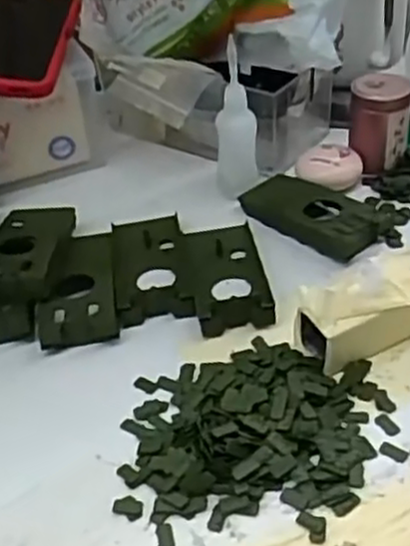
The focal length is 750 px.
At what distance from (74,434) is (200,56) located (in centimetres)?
35.9

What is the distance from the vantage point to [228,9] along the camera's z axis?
1.919ft

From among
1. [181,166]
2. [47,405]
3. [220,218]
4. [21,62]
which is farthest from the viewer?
[21,62]

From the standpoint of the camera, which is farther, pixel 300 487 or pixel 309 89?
pixel 309 89

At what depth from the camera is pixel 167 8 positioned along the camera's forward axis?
57.2 cm

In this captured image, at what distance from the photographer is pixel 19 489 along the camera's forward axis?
376 mm

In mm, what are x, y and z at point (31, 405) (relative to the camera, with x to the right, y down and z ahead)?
(-96, 73, 419)

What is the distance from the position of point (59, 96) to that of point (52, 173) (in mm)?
60

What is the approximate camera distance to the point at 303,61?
55.7 cm

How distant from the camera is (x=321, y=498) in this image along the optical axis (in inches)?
13.82

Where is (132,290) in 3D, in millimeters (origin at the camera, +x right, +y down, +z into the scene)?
(-45, 11, 467)

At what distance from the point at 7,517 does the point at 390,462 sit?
18.9 cm

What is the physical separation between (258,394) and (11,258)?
180mm

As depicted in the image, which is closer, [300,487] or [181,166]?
[300,487]

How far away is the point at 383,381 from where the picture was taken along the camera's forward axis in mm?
409

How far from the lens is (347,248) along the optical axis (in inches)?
19.06

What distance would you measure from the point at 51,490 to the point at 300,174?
0.996ft

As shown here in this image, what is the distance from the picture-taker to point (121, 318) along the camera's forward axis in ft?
1.50

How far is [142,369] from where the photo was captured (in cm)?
43.2

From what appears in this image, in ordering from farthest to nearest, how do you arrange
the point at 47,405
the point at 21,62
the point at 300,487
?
the point at 21,62 → the point at 47,405 → the point at 300,487

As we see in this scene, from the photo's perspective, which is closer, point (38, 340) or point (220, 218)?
point (38, 340)

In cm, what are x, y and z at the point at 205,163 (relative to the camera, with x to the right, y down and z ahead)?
(0.1, -8.8, 60.9)

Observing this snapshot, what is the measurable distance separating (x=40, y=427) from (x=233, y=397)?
106 mm
